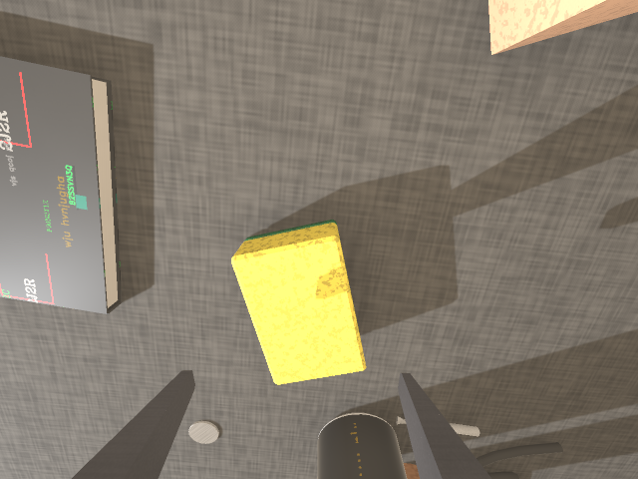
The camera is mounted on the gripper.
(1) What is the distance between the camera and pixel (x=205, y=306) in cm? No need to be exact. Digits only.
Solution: 20
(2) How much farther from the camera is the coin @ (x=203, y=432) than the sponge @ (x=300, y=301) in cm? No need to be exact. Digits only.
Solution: 8
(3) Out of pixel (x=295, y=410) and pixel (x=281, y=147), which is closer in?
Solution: pixel (x=281, y=147)
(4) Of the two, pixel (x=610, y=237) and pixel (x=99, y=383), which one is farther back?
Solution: pixel (x=99, y=383)
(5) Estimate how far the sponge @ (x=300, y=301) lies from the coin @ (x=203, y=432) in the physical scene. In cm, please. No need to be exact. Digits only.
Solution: 17
